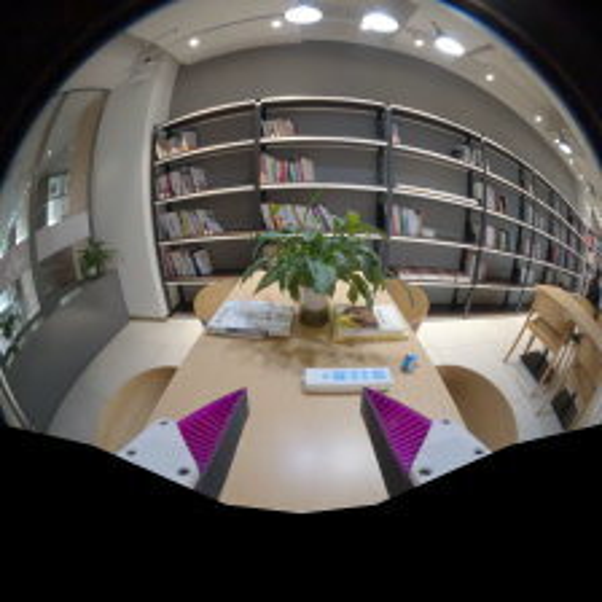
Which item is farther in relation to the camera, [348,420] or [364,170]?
[364,170]

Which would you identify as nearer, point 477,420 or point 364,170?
point 477,420

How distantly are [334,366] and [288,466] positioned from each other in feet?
0.941

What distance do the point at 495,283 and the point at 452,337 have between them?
100.5 centimetres

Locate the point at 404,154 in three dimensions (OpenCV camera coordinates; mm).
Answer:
(961, -1361, 1725)

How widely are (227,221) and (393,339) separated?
6.554ft

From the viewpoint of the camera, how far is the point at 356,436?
14.95 inches

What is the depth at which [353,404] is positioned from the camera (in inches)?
17.90

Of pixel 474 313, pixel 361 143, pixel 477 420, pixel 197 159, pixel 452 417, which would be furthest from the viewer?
pixel 474 313

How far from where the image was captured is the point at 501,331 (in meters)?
1.837

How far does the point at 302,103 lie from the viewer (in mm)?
1498

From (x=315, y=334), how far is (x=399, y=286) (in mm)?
657

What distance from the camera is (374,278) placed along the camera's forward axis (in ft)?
1.770

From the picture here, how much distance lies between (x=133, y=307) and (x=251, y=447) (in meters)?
2.588

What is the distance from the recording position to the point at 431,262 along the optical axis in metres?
2.240

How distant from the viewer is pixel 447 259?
87.16 inches

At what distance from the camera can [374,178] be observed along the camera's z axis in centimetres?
191.9

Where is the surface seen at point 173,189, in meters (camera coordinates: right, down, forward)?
(-1.221, -1.055, 1.812)

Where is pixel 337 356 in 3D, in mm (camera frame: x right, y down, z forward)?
(94, 147, 604)

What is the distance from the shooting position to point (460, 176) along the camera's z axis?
1771 millimetres

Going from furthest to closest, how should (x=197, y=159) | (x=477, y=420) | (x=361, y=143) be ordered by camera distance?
1. (x=197, y=159)
2. (x=361, y=143)
3. (x=477, y=420)

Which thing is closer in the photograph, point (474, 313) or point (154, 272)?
point (154, 272)

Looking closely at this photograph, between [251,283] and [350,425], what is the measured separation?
0.824 meters
